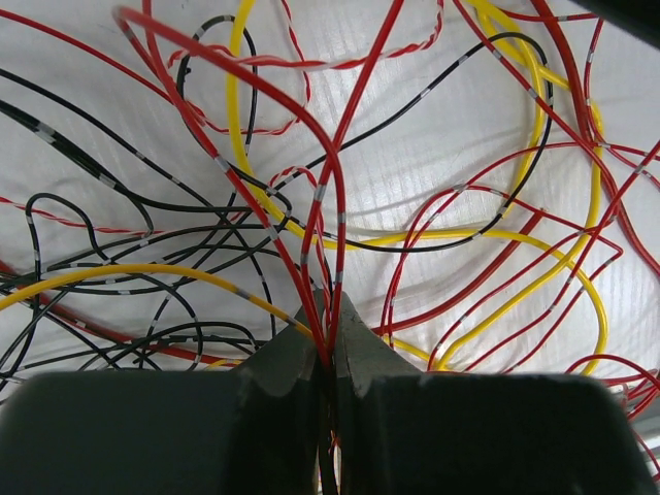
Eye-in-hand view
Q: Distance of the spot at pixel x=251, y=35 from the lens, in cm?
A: 12 cm
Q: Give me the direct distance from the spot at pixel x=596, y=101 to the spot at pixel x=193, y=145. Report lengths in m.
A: 0.14 m
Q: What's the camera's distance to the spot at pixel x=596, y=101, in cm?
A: 14 cm
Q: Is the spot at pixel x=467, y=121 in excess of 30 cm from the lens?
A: No
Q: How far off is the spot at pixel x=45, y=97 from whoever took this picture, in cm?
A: 12 cm
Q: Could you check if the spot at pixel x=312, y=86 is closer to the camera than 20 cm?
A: Yes
